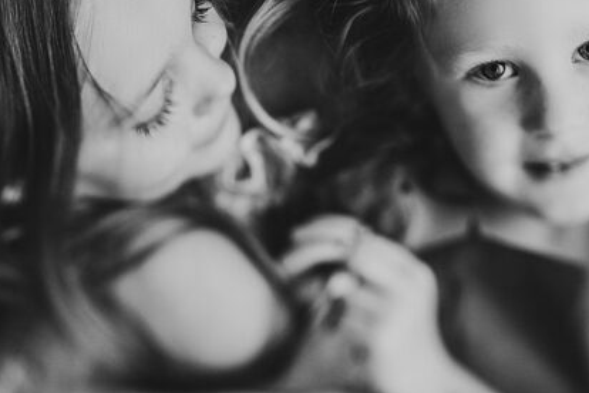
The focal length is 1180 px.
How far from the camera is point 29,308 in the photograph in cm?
65

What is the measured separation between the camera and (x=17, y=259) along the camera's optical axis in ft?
2.19

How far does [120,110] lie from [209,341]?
150mm

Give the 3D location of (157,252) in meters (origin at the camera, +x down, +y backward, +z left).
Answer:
(0.03, -0.67, 0.08)

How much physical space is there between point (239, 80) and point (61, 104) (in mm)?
142

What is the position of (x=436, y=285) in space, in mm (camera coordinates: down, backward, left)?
(51, -681, -81)

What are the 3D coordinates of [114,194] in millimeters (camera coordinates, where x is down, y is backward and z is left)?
(-2, -710, 107)

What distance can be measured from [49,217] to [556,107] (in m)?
0.30

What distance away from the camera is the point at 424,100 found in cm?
75

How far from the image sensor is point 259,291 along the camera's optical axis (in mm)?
673

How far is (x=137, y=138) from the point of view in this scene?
27.9 inches

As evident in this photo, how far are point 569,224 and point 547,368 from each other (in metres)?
0.11

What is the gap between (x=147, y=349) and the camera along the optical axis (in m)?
0.65

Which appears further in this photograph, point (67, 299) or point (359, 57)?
point (359, 57)

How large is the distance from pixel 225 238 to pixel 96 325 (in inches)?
3.6

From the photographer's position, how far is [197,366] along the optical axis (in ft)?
2.11

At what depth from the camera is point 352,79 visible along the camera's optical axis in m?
0.78

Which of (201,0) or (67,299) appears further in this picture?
(201,0)

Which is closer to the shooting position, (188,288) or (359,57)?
(188,288)

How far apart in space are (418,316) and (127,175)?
0.19 m

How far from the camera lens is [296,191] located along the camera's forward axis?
0.75 metres
